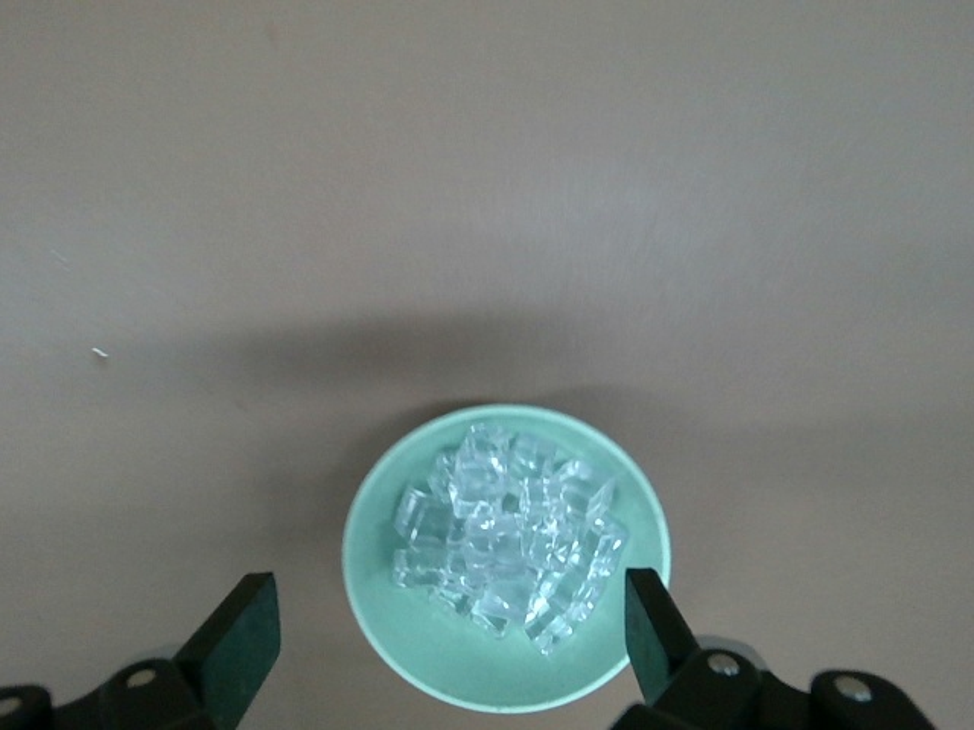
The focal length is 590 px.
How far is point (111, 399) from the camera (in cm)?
29.0
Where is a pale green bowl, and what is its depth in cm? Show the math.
Position in the image: (475, 669)
Endpoints: (433, 695), (572, 419)
Span in the image = √((572 − 433)² + (695 − 419)²) = 309 px
Actual span ≈ 13.4 cm
Depth = focal length × actual span / span in the image = 590 × 13.4 / 309 = 25.6 cm
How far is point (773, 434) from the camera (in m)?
0.28
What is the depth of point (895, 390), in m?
0.28
